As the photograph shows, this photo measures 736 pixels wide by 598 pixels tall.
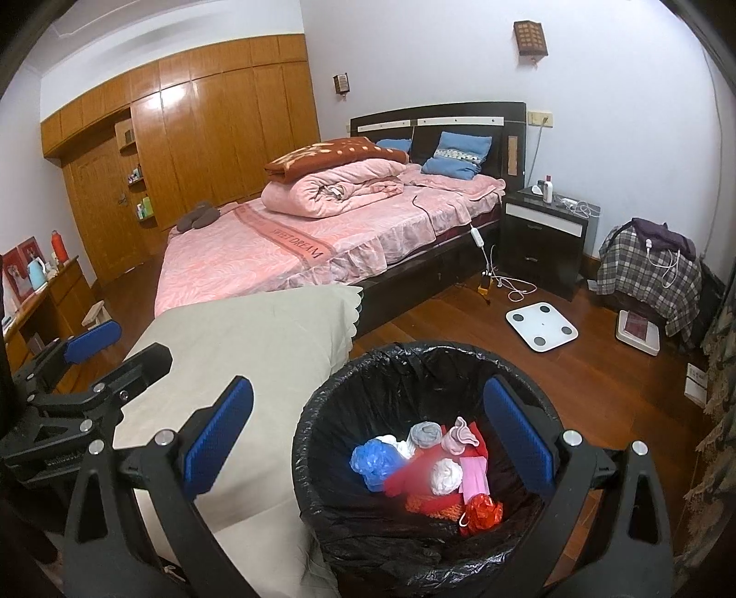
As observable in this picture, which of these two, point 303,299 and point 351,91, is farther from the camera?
point 351,91

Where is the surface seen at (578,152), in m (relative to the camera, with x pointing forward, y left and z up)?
(1.082, -1.175, 0.842)

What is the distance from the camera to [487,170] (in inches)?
60.66

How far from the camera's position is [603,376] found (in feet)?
2.65

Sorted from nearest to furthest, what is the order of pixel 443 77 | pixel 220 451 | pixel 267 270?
pixel 220 451
pixel 267 270
pixel 443 77

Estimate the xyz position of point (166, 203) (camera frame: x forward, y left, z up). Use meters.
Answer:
(2.454, 2.310, 1.124)

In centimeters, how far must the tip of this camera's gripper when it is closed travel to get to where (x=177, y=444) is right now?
8.9

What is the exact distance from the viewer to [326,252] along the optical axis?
3.364ft

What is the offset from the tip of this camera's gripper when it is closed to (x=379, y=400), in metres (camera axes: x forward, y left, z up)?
(0.283, -0.014, -0.113)

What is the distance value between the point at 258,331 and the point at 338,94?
3.13 meters

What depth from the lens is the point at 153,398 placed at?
1.327ft

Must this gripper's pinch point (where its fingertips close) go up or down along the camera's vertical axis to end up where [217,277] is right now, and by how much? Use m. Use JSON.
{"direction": "up", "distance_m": 0.128}

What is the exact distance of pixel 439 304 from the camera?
1.37 m

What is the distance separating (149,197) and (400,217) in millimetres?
2956

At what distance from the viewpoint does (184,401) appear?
0.40 m

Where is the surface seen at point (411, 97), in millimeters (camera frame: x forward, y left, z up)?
(1849, -352, 1676)

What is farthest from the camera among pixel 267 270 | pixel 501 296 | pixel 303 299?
pixel 501 296

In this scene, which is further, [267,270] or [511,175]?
[511,175]

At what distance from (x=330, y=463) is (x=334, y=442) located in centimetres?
3.3

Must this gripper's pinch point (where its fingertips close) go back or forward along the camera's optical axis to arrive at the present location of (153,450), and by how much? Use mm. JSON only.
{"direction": "back", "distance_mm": 68}

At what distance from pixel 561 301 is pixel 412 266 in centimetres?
82.7

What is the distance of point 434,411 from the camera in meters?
0.43

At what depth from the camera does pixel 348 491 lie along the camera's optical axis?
29.5 cm

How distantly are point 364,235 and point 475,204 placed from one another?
2.336ft

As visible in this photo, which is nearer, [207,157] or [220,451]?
[220,451]

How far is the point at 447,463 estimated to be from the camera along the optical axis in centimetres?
34.4

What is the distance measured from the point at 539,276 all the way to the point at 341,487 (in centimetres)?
146.5
